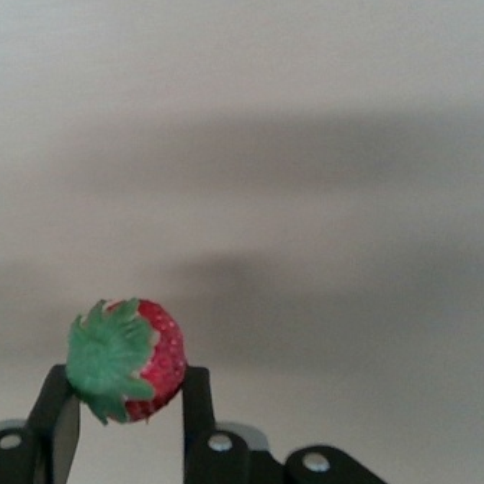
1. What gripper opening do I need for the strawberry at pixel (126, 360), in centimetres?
The estimated width of the strawberry at pixel (126, 360) is 3.1 centimetres.
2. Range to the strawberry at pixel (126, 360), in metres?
In camera coordinates, the strawberry at pixel (126, 360) has a depth of 0.141 metres.
